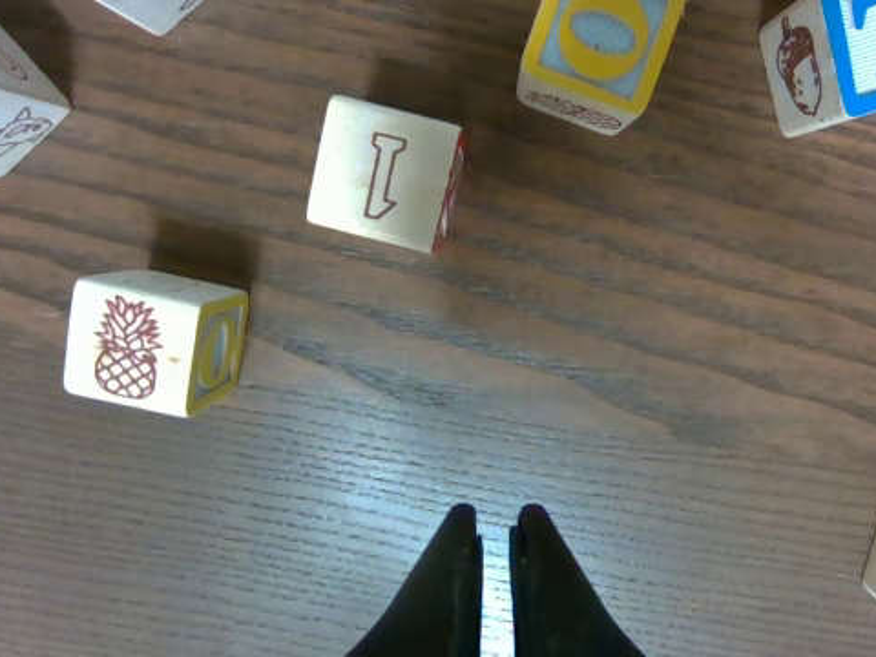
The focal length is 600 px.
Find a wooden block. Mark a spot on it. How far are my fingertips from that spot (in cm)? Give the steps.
Where the fingertips would meet: pixel (485, 538), depth: about 9.5 cm
Wooden block: pixel (391, 154), depth: about 13.3 cm
Ahead = object depth - fingertip depth = 13.3 - 9.5 = 3.8 cm
Right of the fingertips: about -2.2 cm
Down from the fingertips: about -7.3 cm
Total distance = sqrt(ahead^2 + right^2 + down^2) = sqrt(3.8^2 + (-2.2)^2 + (-7.3)^2) = 8.5 cm
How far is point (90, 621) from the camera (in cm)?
18.6
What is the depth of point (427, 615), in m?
0.061
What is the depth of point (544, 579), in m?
0.068
